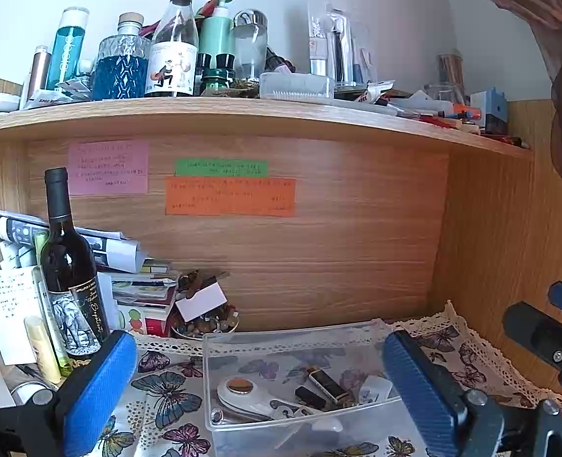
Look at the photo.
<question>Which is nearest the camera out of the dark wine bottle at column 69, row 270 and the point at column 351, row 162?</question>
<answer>dark wine bottle at column 69, row 270</answer>
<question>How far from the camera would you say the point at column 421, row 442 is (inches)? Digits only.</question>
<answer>10.2</answer>
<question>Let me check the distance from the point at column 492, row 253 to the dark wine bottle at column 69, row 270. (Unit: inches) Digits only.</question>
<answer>23.8</answer>
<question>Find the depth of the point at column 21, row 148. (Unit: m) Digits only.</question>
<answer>0.340</answer>
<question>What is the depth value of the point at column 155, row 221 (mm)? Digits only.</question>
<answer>455</answer>
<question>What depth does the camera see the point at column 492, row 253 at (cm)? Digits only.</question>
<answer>41.6</answer>
